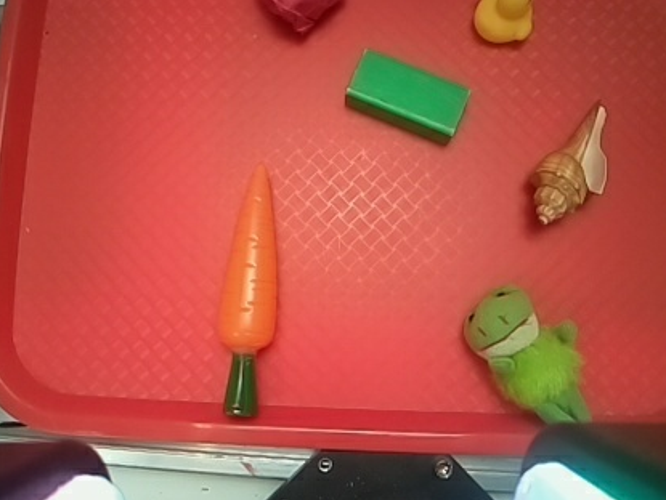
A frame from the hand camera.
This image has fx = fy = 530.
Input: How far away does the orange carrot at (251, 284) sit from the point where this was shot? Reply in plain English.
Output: Roughly 0.271m from the viewpoint.
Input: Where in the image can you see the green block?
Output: (408, 93)
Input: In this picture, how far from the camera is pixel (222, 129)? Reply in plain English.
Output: Close to 0.302m.
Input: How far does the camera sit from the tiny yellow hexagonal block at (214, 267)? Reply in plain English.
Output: I don't see the tiny yellow hexagonal block anywhere in the frame.
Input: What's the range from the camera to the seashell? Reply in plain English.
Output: It's roughly 0.268m from the lens.
